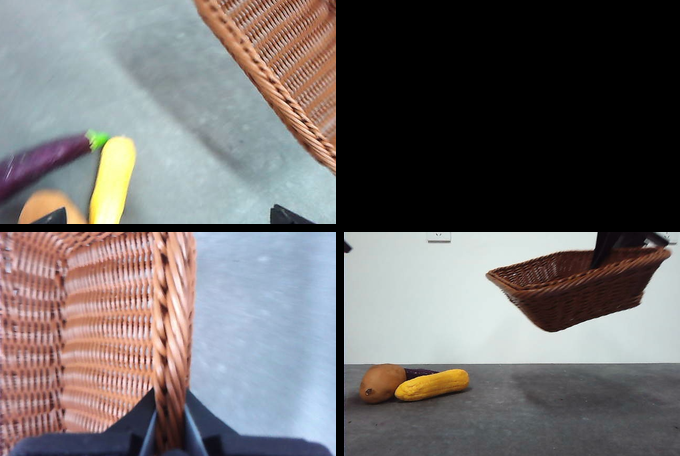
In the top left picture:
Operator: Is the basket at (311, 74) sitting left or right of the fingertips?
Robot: right
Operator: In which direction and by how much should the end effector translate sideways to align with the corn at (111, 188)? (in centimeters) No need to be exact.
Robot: left: 7cm
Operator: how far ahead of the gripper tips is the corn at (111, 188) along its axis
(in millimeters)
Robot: 200mm
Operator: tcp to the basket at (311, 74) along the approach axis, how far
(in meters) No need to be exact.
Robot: 0.26m
